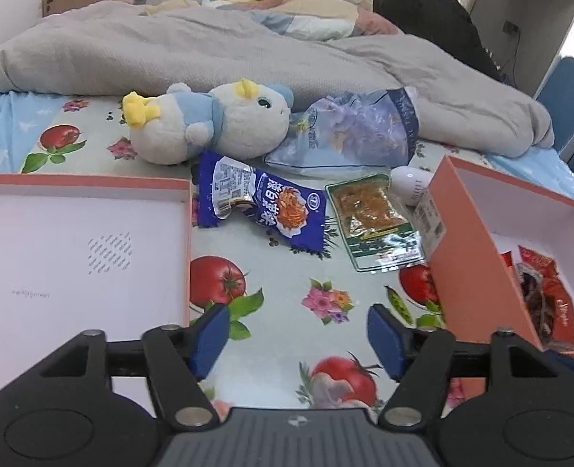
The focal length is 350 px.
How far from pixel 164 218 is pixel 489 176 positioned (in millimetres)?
455

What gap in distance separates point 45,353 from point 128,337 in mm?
86

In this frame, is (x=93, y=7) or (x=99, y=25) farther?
(x=93, y=7)

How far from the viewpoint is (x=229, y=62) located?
1.955 feet

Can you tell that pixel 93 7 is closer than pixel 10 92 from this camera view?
No

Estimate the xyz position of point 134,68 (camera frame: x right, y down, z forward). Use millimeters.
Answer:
(-266, -283, 525)

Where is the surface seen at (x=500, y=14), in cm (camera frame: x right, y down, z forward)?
(134.9, -140.0, 163.3)

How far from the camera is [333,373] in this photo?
319 millimetres

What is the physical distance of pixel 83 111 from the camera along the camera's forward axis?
1.709ft

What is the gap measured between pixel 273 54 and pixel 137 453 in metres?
0.743

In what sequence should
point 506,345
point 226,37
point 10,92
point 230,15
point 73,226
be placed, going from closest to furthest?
point 506,345, point 73,226, point 10,92, point 226,37, point 230,15

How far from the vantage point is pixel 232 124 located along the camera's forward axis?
451 millimetres

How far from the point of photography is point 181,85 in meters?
0.469

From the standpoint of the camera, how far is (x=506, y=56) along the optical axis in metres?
1.766

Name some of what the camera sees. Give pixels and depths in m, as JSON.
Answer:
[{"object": "blue snack packet", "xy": [274, 203], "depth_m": 0.454}, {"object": "box lid", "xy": [63, 234], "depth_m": 0.348}, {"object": "plush toy", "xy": [210, 120], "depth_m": 0.443}]

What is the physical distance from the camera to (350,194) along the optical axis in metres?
0.489

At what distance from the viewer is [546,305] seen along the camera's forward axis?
1.298ft

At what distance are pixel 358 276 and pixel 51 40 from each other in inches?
27.07
